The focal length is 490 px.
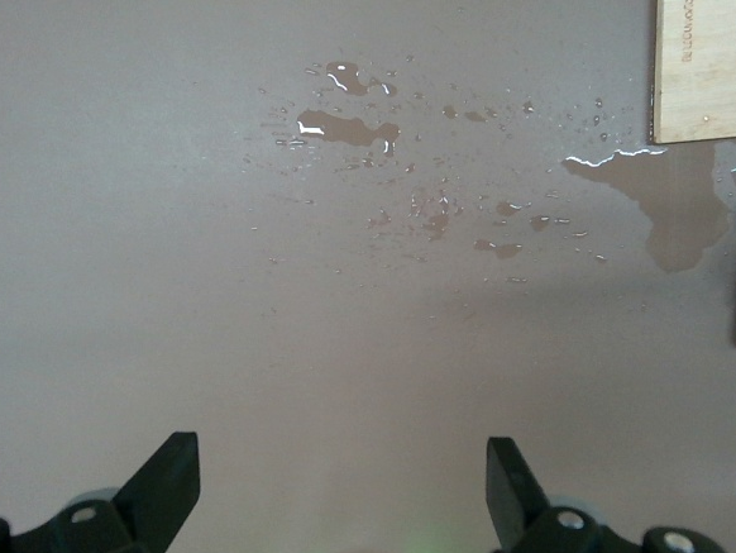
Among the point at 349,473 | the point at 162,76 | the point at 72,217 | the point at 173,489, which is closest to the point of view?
the point at 173,489

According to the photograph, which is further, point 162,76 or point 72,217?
point 72,217

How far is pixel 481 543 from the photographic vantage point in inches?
26.48

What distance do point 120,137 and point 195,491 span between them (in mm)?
536

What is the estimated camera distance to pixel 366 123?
564mm

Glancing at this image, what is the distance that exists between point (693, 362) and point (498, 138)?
37.9 centimetres

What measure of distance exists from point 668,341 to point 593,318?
0.334ft

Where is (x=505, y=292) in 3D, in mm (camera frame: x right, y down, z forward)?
(169, 20, 601)

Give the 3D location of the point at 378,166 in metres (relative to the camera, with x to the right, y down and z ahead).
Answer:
(0.013, -0.129, 0.574)

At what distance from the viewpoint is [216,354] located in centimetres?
62.8

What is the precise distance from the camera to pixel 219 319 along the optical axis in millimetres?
618

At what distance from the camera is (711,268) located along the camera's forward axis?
23.14 inches

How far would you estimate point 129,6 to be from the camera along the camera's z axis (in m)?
0.545

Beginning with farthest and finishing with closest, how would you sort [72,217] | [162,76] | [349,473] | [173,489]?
[349,473], [72,217], [162,76], [173,489]

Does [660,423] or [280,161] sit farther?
[660,423]

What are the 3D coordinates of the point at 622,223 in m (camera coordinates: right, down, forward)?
(0.305, -0.064, 0.579)

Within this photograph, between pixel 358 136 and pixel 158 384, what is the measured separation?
406mm

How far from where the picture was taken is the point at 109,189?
23.12 inches

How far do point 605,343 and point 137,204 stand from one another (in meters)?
0.602

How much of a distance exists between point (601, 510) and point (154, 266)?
26.39 inches

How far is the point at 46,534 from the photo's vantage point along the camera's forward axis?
107mm

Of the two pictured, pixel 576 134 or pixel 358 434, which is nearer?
pixel 576 134

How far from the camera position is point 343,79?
55.4 cm
